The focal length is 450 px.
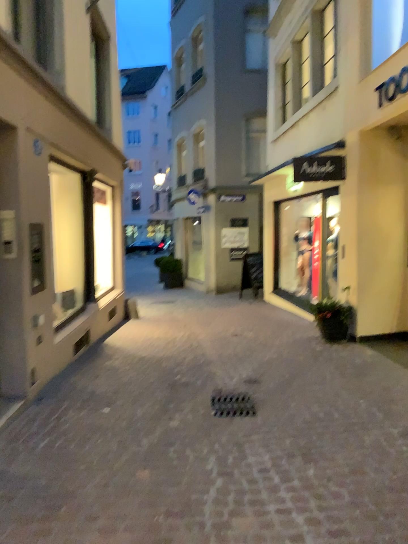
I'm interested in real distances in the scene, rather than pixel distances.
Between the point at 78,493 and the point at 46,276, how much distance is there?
2453 millimetres

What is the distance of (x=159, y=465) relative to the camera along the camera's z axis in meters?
2.82

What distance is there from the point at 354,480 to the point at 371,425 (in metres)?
0.84

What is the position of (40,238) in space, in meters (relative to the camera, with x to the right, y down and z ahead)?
(-1.59, -0.27, 4.40)

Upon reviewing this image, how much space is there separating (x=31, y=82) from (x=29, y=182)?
0.90m

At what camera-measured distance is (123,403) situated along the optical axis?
390 centimetres

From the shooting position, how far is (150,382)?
14.6 feet

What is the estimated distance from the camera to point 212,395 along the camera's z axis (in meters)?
4.11

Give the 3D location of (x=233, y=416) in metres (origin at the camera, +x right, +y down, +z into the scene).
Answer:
(0.25, 1.24, 3.71)

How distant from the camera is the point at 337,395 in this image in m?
4.03

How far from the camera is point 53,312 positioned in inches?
179

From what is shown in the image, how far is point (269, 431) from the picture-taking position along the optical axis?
3.39 metres

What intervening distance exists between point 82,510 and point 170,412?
1.49 m

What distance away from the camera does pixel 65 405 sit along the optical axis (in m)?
3.84

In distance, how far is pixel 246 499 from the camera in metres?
2.40

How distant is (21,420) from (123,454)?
1112 mm

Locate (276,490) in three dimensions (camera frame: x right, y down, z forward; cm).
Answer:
(40, 124, 248)
